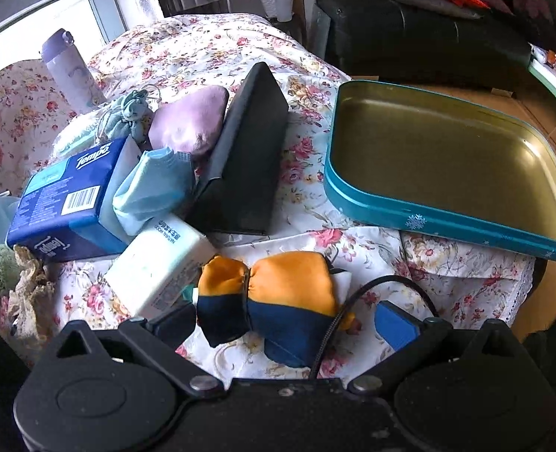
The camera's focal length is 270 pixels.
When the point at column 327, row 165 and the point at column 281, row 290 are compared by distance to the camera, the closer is the point at column 281, row 290.
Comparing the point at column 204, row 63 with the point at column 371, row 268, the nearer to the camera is the point at column 371, row 268.
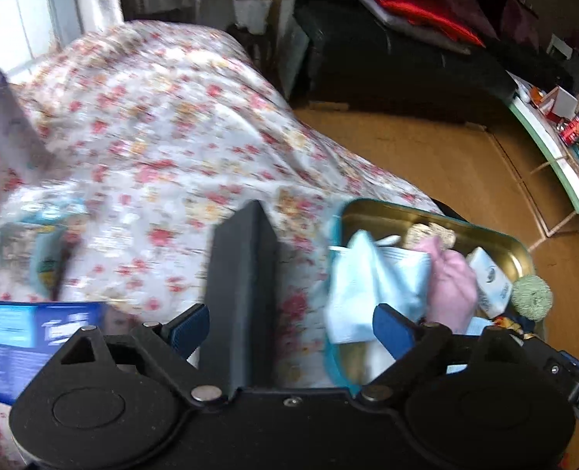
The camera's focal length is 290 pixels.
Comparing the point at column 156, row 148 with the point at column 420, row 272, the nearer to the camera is the point at column 420, row 272.
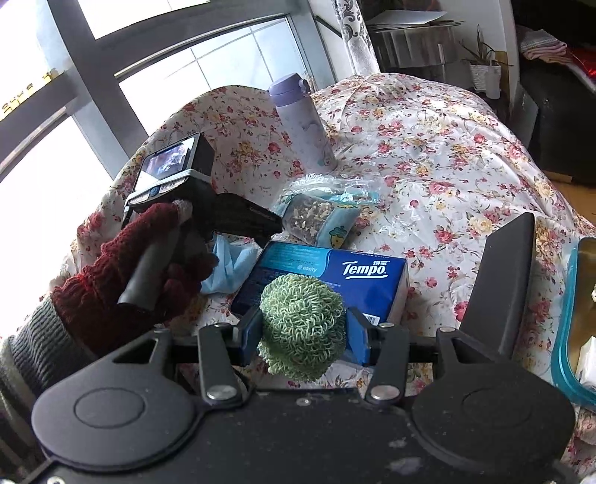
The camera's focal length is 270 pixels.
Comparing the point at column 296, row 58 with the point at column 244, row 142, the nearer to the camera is the point at column 244, row 142.
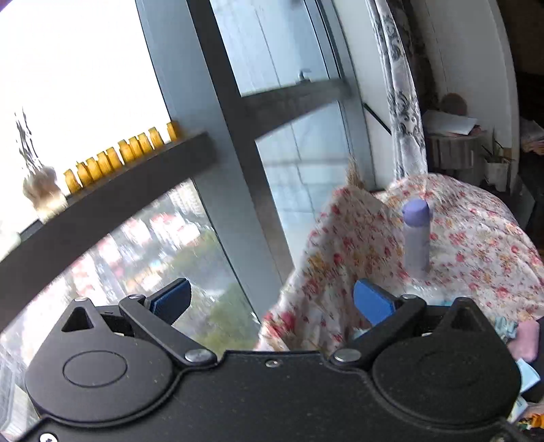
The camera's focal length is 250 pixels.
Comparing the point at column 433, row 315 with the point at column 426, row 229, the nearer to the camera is the point at column 433, row 315.
